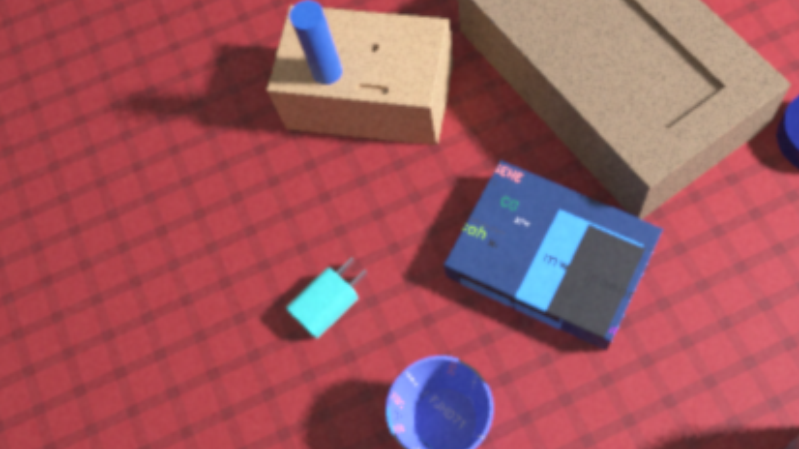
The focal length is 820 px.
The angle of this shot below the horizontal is 65 deg.
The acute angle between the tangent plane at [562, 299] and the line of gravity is 90 deg.
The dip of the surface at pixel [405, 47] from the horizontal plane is 0 deg.
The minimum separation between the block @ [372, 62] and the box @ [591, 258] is 5.1 cm.
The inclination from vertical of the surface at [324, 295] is 90 deg.
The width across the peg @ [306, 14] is 2.0 cm.
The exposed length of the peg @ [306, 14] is 6.0 cm.
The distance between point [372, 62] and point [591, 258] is 19.4 cm.
